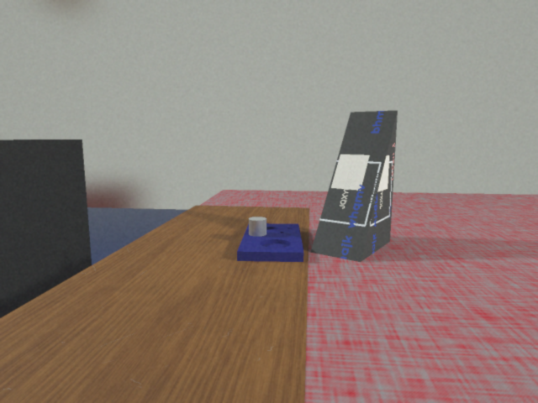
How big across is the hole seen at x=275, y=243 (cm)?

3

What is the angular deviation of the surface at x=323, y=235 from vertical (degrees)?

31

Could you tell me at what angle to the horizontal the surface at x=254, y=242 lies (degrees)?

0

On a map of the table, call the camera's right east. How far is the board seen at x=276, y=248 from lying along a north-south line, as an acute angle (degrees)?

2

